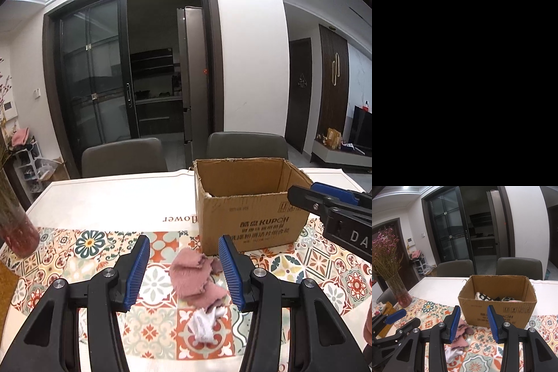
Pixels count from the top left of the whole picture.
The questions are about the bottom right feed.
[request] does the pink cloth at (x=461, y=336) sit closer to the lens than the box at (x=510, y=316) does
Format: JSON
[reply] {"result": false}
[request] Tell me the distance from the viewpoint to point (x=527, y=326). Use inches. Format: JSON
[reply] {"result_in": 9.4}
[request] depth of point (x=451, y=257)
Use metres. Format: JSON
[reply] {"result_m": 1.790}
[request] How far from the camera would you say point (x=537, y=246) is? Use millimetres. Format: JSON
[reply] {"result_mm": 898}
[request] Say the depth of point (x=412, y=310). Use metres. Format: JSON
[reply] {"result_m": 0.478}
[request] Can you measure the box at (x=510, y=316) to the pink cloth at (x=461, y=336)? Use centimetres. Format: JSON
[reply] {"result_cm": 18.4}
